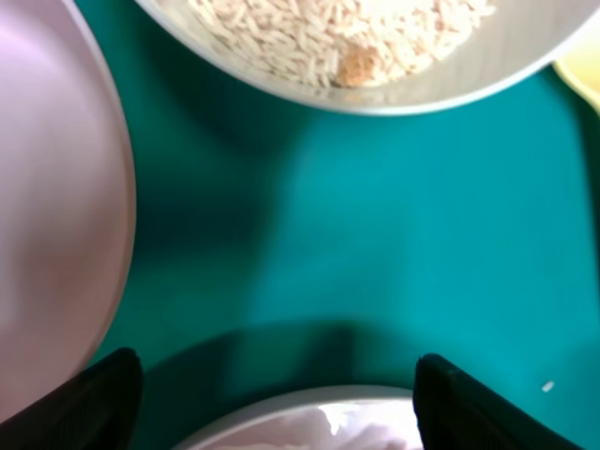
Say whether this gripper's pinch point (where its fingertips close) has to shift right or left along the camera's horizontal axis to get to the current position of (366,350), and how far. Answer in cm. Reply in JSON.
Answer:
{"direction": "right", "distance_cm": 2.9}

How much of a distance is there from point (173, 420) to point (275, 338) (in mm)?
45

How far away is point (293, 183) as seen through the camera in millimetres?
127

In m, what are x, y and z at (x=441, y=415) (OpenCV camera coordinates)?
(0.028, 0.038, 0.082)

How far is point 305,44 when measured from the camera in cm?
10.3

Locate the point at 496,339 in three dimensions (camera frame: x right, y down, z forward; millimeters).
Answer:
(70, 41, 148)

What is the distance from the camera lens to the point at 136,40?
0.369 feet

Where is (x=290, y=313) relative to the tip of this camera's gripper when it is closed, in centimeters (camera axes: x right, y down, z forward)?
(0.2, -0.5, 4.0)

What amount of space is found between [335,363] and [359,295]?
1.00 inches

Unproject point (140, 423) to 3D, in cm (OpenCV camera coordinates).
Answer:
(-5.4, 6.7, 13.4)

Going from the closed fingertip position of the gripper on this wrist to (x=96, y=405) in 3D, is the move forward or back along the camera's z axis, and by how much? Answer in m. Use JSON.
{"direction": "back", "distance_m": 0.024}

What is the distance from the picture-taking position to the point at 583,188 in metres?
0.142

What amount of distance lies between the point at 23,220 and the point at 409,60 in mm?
118

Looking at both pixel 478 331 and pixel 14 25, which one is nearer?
pixel 14 25

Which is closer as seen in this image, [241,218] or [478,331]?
[241,218]

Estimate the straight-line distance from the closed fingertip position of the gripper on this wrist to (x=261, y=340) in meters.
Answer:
0.041

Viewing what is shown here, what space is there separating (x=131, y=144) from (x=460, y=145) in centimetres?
10.2

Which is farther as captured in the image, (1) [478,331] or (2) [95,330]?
(1) [478,331]

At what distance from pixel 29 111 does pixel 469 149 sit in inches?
5.26

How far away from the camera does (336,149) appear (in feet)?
0.416

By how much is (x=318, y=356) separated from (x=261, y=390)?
0.074ft

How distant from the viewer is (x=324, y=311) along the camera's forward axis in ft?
0.447

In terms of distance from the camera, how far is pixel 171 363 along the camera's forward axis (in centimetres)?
13.2

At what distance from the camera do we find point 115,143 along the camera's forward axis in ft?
0.381

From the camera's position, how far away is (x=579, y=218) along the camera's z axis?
0.144m
